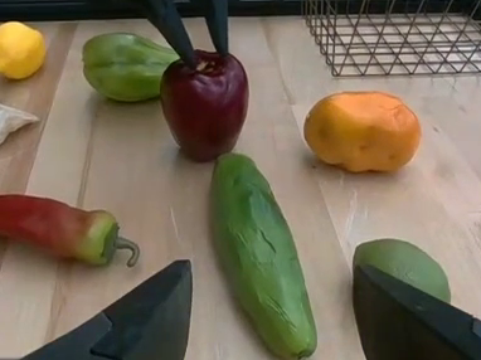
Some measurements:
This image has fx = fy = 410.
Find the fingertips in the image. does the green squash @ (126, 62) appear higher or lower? The green squash @ (126, 62) is higher in the image.
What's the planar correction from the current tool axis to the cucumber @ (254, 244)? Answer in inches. The alignment correction needed for the cucumber @ (254, 244) in the gripper's frame is 0.1 in left and 2.0 in down.
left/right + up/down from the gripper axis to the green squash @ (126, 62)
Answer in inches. The sideways and vertical offset from the gripper's axis to the green squash @ (126, 62) is 4.5 in left and 2.0 in up.
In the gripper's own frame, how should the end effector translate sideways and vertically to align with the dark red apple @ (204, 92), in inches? To line the gripper up with the dark red apple @ (204, 92) in its own frame, it should move 1.5 in left and 1.2 in up.
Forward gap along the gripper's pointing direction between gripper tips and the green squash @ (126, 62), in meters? The forward offset of the green squash @ (126, 62) from the gripper's fingertips along the gripper's pointing direction is 0.296 m.
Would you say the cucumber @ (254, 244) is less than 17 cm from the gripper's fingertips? yes
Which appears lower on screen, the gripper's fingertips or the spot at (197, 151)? The gripper's fingertips are lower in the picture.
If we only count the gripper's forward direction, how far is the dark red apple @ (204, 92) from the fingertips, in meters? The along-axis distance from the fingertips to the dark red apple @ (204, 92) works out to 0.212 m.
